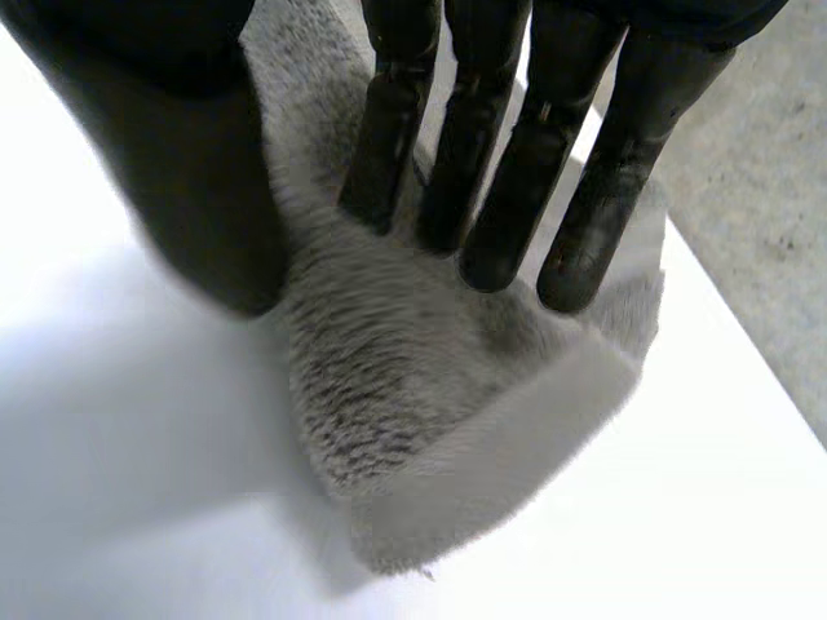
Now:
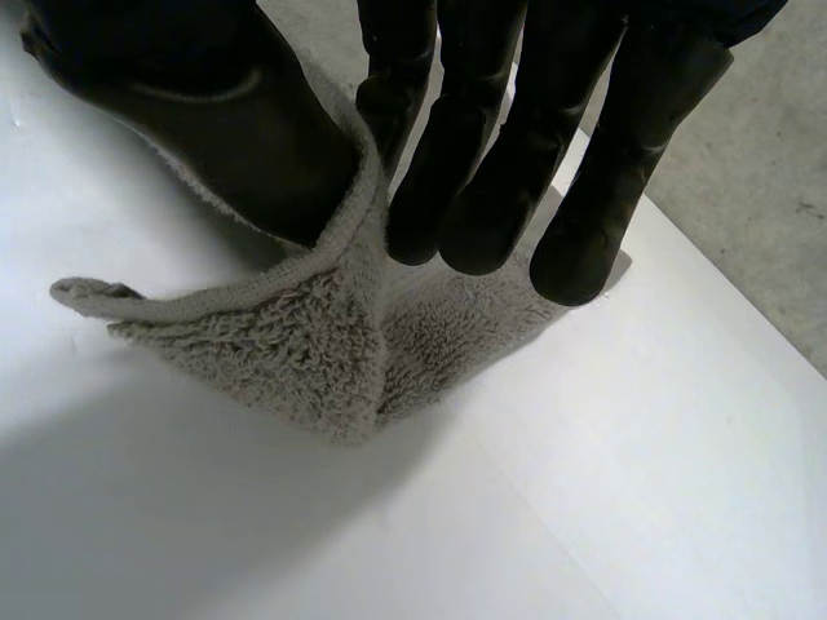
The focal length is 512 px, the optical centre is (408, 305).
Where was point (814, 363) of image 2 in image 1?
out of view
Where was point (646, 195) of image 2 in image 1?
[757, 348]
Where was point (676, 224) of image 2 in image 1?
[788, 391]
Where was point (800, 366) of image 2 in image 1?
out of view
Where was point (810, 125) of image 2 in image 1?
out of view
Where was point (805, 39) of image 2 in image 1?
out of view
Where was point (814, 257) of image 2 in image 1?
out of view
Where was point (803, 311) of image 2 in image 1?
out of view
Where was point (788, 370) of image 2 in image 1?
out of view
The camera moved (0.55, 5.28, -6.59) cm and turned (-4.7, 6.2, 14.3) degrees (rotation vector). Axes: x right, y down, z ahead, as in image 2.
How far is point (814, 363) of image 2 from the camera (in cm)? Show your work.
In image 1: out of view, so can't triangulate
Estimated depth ≈ 58.6 cm
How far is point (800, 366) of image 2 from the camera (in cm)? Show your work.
In image 1: out of view, so can't triangulate
Estimated depth ≈ 53.5 cm
